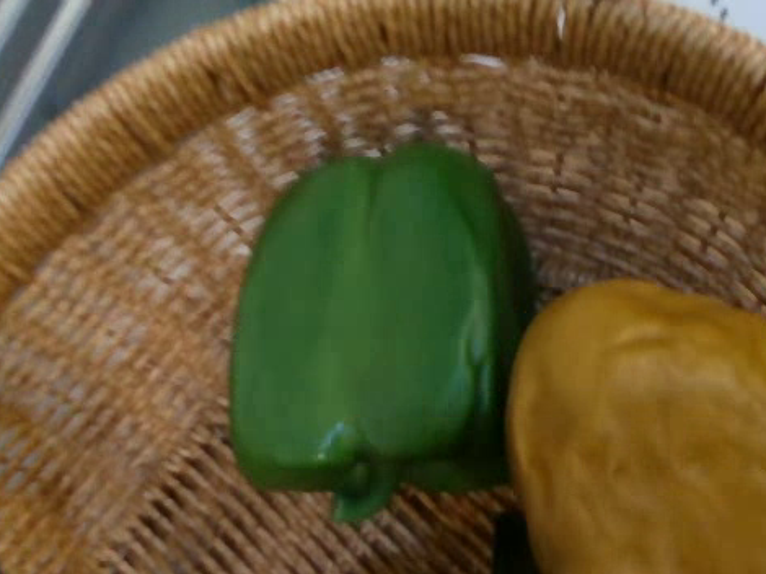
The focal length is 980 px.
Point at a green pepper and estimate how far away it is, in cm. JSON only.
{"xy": [378, 335], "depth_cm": 21.3}
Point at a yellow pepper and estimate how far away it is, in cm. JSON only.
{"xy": [662, 473], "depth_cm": 15.6}
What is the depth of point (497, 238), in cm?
21.9
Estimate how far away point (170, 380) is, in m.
0.279
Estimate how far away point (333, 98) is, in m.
0.243
